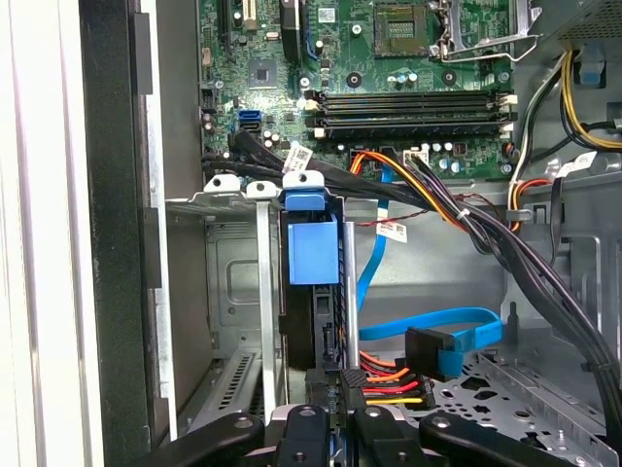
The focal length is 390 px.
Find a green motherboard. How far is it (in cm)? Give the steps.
Pixel: (372, 51)
Endpoints: (201, 86), (510, 90)
Apparent size = sqrt((510 - 201)^2 + (90 - 86)^2) = 309 px
True size: about 24.3 cm
Distance = focal length * true size / apparent size = 390 * 24.3 / 309 = 30.7 cm
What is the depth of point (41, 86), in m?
0.318
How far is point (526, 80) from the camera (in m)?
0.314
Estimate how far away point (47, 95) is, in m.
0.319
